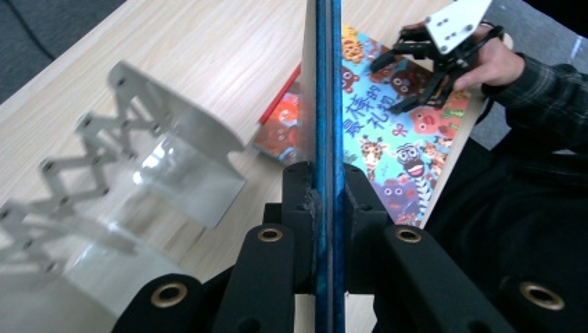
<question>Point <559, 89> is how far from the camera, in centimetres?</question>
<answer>around 44.3 centimetres</answer>
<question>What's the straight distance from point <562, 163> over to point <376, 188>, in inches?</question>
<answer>around 14.8 inches</answer>
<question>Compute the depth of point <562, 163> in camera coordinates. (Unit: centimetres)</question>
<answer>around 52.6 centimetres</answer>
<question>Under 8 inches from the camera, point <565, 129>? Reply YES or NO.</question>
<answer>NO</answer>
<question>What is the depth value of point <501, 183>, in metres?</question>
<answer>around 0.547 metres</answer>
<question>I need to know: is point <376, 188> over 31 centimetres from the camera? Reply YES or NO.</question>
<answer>YES</answer>
